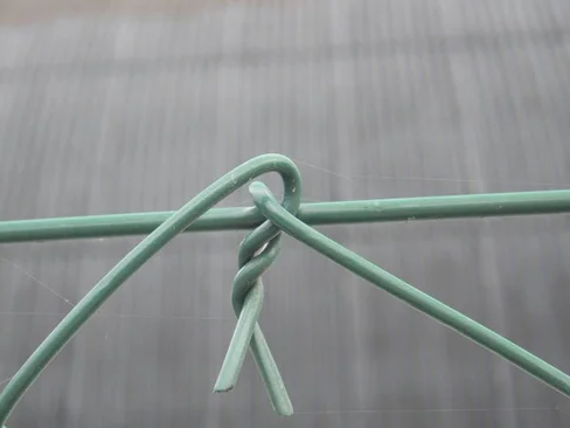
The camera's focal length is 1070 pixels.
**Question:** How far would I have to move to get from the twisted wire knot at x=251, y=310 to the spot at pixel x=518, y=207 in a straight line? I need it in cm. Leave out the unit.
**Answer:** 4.0

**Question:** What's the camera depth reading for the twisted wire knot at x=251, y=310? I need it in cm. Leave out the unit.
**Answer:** 14.1

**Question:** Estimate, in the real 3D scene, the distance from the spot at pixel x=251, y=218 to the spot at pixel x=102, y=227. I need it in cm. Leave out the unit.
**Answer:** 2.1

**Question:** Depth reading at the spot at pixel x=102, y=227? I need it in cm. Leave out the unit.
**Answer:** 15.2

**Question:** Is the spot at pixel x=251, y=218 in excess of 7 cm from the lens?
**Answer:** yes

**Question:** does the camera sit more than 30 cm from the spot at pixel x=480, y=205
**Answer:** no

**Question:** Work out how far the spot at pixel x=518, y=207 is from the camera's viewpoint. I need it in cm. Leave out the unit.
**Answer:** 14.8

